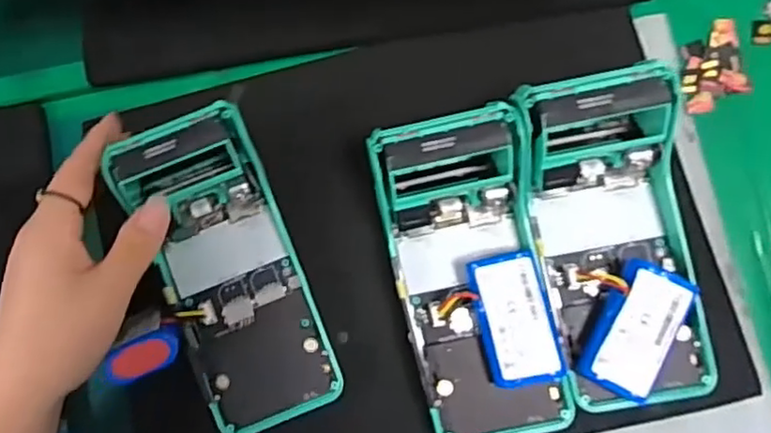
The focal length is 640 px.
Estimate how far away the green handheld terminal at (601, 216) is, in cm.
33.3
